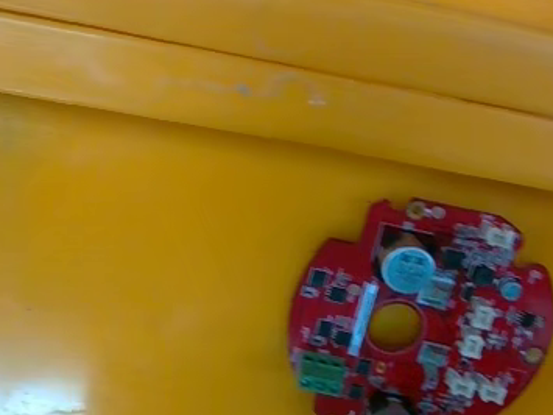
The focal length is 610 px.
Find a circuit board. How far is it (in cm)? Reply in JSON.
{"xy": [483, 328], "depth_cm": 20.7}
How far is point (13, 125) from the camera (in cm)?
18.5
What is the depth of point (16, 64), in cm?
11.9
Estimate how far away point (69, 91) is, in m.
0.12
